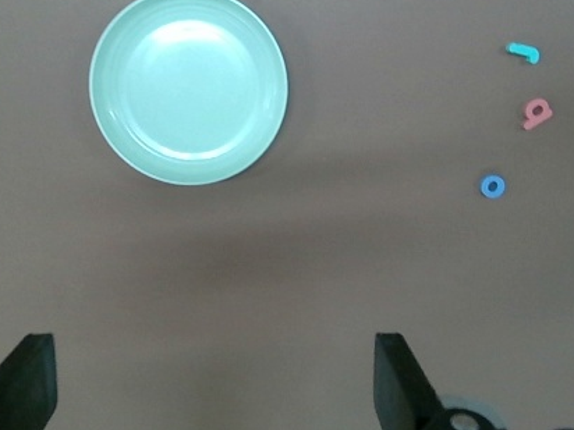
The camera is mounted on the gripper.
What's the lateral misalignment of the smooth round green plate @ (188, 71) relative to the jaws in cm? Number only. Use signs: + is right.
-5.4
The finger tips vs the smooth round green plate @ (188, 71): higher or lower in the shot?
lower
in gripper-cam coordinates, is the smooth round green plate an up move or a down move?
up
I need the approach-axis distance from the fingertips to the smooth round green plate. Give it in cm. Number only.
40.2
